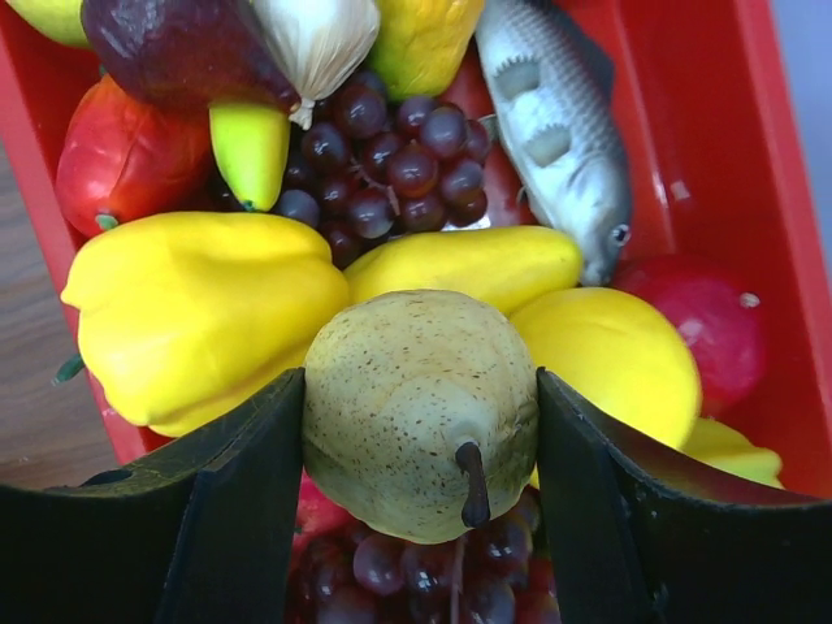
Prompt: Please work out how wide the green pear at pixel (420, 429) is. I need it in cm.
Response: Something like 5.9cm.

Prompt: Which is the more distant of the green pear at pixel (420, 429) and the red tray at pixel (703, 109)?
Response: I'd go with the red tray.

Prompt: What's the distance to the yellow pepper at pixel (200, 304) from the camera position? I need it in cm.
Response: The yellow pepper at pixel (200, 304) sits about 15.8cm away.

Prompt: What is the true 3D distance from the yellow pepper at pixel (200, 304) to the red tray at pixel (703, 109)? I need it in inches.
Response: Somewhere around 8.8in.

